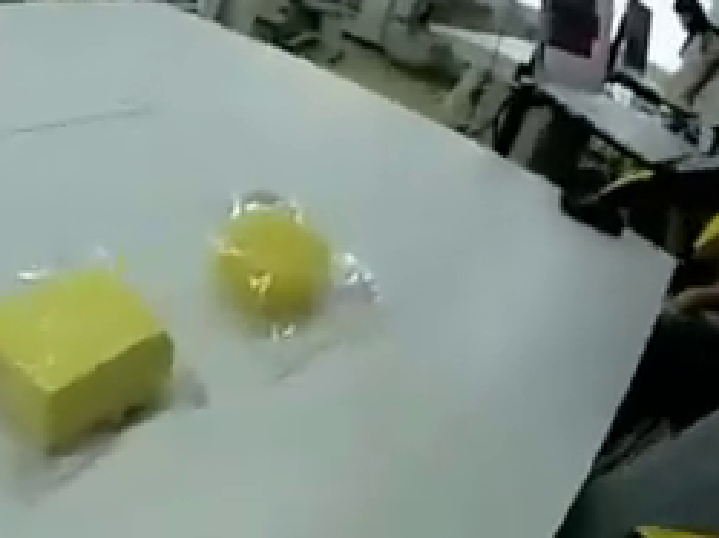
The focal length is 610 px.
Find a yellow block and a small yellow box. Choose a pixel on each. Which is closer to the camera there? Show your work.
Yellow block: at (271, 260), depth ≈ 39.7 cm
Small yellow box: at (73, 355), depth ≈ 27.6 cm
Depths: 27.6 < 39.7
Answer: small yellow box
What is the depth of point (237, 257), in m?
0.39
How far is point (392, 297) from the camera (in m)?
0.47
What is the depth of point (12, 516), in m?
0.24
